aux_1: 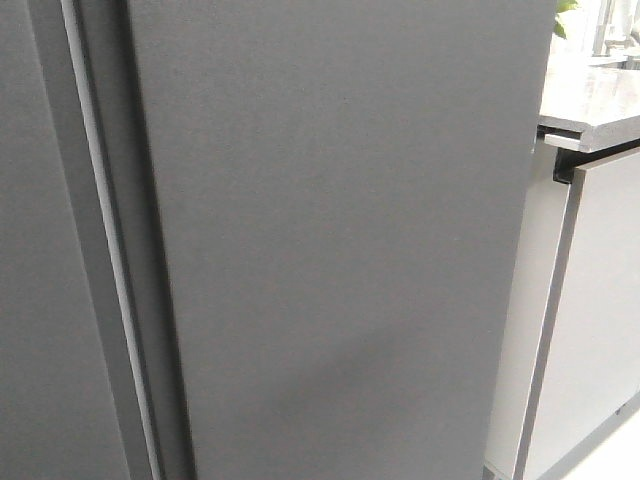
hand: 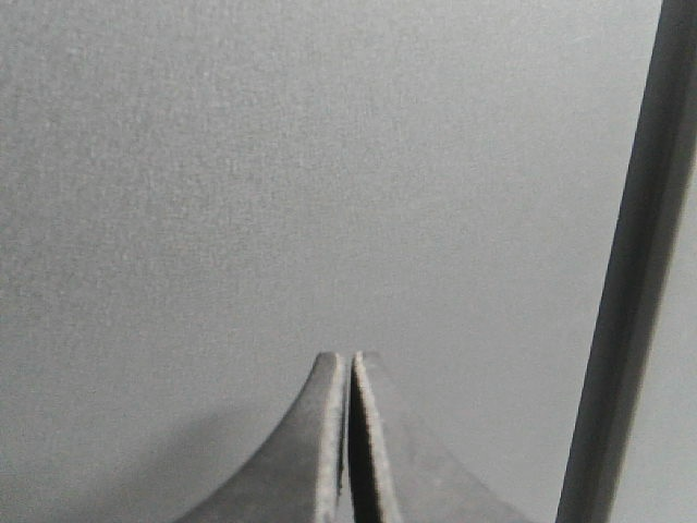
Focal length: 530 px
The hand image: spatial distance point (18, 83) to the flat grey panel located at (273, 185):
6.8 centimeters
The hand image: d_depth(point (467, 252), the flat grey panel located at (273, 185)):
4.9 centimeters
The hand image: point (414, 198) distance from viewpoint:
18.8 centimeters
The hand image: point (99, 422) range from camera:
15.7 centimeters
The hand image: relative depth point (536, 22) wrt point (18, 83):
7.1 centimeters
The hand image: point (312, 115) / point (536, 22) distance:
9.5 centimeters
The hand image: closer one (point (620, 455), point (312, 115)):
point (312, 115)
